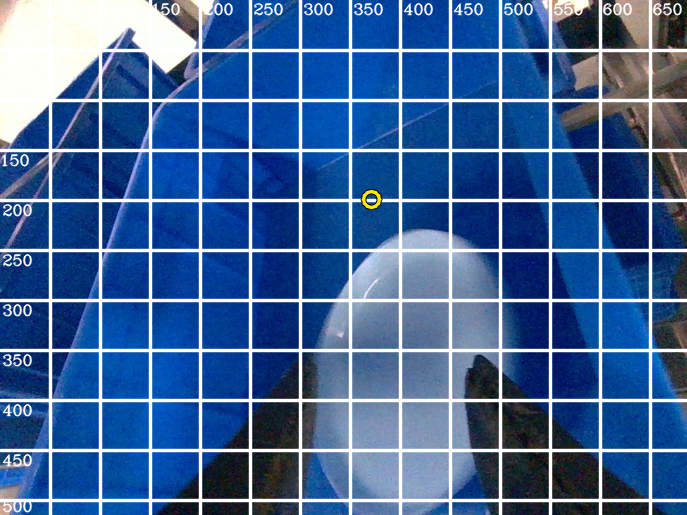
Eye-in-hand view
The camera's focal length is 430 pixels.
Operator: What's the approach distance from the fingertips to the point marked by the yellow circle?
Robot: The remaining forward travel before the fingers are even with the point marked by the yellow circle is 338 millimetres.
